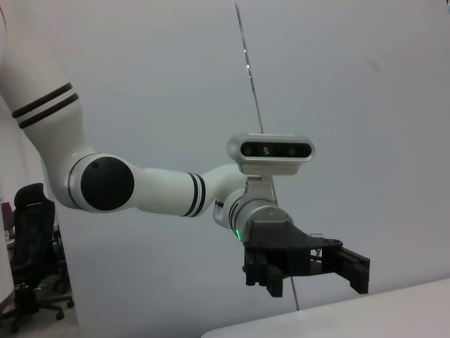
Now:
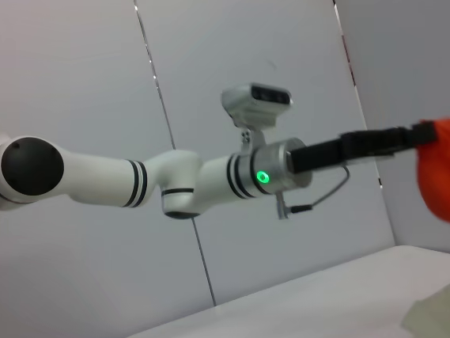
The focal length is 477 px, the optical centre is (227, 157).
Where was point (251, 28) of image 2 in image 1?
[353, 23]
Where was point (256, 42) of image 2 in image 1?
[357, 38]
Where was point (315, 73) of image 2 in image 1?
[421, 73]
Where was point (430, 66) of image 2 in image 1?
out of view
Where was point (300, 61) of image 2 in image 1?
[404, 60]
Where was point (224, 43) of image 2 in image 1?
[322, 38]
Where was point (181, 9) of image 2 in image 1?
[281, 3]
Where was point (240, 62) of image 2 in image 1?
[338, 59]
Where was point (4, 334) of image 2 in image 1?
[93, 307]
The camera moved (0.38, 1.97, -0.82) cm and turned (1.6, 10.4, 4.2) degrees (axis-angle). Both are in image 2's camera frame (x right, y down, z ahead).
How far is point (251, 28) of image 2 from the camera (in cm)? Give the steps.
Same point in image 1: (353, 23)
Lens distortion: small
Corrected for the turn = (353, 23) rotated by (-1.6, -10.4, -4.2) degrees = (254, 35)
Disparity in y = 35 − 28 = 7 px, too small to triangulate
Depth by eye ≈ 97.2 cm
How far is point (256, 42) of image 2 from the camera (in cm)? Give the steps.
Same point in image 1: (357, 38)
Lens distortion: small
Corrected for the turn = (357, 38) rotated by (-1.6, -10.4, -4.2) degrees = (259, 50)
Disparity in y = 50 − 42 = 8 px, too small to triangulate
Depth by eye ≈ 97.4 cm
